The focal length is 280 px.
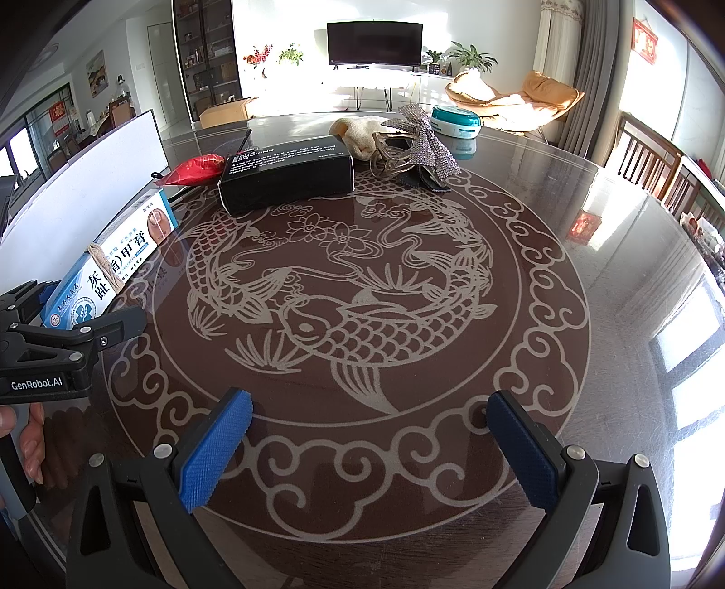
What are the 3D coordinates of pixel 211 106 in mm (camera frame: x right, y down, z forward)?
(-1741, -2285, 2120)

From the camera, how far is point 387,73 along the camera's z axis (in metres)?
1.776

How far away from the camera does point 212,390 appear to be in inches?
4.51

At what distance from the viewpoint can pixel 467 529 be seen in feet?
0.261

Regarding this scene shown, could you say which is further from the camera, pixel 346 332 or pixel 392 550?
pixel 346 332

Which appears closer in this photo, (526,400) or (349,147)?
(526,400)

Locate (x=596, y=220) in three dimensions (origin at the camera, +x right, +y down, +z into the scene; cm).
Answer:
(24.8, -9.8, 21.3)

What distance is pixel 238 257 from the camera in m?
0.167

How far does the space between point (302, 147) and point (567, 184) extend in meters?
0.311

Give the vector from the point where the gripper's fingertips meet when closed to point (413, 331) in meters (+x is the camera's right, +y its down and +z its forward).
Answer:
(0.021, -0.027, 0.005)

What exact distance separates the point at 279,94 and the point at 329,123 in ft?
8.791

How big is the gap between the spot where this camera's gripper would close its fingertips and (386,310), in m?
0.040

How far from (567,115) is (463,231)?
2.635 m

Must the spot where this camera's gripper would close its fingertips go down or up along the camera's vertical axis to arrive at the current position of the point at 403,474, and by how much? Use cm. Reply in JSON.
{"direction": "down", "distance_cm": 2.8}

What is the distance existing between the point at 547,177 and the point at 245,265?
339mm

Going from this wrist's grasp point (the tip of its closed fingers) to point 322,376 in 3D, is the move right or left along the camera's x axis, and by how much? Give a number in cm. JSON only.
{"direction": "left", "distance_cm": 2.1}

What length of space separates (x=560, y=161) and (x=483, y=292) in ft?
1.184

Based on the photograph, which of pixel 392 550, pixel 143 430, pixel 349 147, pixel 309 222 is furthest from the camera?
pixel 349 147

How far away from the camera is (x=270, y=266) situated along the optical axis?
16.1 centimetres

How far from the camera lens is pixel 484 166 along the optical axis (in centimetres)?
25.5

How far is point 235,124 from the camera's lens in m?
0.394

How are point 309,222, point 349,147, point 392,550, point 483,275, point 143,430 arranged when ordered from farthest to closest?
point 349,147 → point 309,222 → point 483,275 → point 143,430 → point 392,550

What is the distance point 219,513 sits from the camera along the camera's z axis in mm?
81

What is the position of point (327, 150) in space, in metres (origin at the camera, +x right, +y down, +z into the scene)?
(-0.030, -0.124, 0.188)

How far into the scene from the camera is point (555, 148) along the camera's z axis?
0.350 meters

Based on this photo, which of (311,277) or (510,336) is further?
(311,277)

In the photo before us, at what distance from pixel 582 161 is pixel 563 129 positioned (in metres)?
2.238
